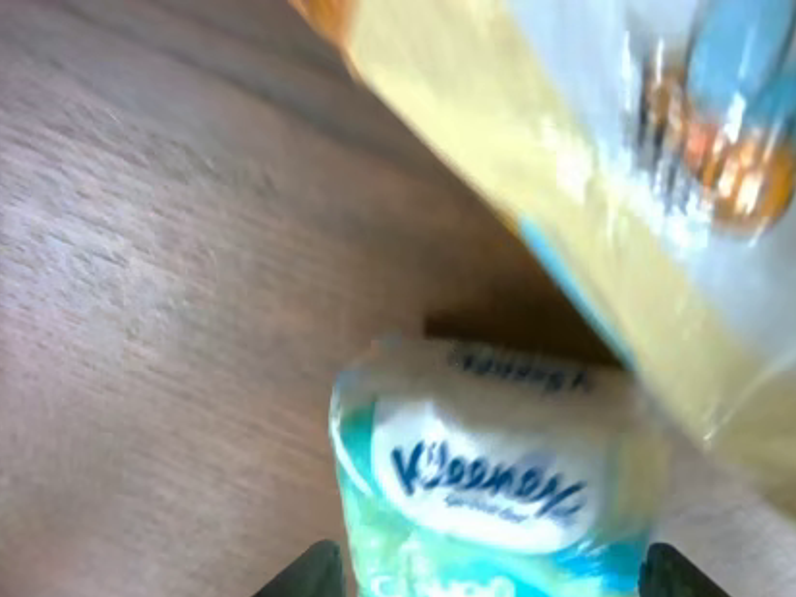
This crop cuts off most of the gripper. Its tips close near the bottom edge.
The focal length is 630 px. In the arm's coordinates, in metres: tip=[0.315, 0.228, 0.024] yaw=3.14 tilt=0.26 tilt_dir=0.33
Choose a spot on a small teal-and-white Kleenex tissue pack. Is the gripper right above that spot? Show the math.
Small teal-and-white Kleenex tissue pack: at (495, 522)
Going straight down, the gripper lands at: (489, 571)
Gap right in the picture ≈ 0.001 m
Gap up in the picture ≈ 0.010 m
Picture right, in the arm's axes = (cos(yaw), sin(yaw)) = (cos(3.14), sin(3.14)) = (-1.000, 0.002)
Picture up, in the arm's axes = (-sin(yaw), cos(yaw)) = (-0.002, -1.000)
Move = gap right × picture right + gap up × picture up = 0.001 × (-1.000, 0.002) + 0.010 × (-0.002, -1.000) = (-0.001, -0.010) m
Target = tip + move = (0.315, 0.228) + (-0.001, -0.010) = (0.314, 0.218) m
Distance to move = √((-0.001)² + (-0.010)²) = 0.010 m
Lined up (within 0.02 m)? 0.010 < 0.02, so yes
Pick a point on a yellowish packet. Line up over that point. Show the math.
Yellowish packet: at (652, 252)
Going straight down, the gripper lands at: (489, 571)
Gap right in the picture ≈ 0.018 m
Gap up in the picture ≈ 0.043 m
Picture right, in the arm's axes = (cos(yaw), sin(yaw)) = (cos(3.14), sin(3.14)) = (-1.000, 0.002)
Picture up, in the arm's axes = (-sin(yaw), cos(yaw)) = (-0.002, -1.000)
Move = gap right × picture right + gap up × picture up = 0.018 × (-1.000, 0.002) + 0.043 × (-0.002, -1.000) = (-0.018, -0.043) m
Target = tip + move = (0.315, 0.228) + (-0.018, -0.043) = (0.297, 0.185) m
Distance to move = √((-0.018)² + (-0.043)²) = 0.047 m
Lined up to begin with (within 0.02 m)? 0.047 ≥ 0.02, so no
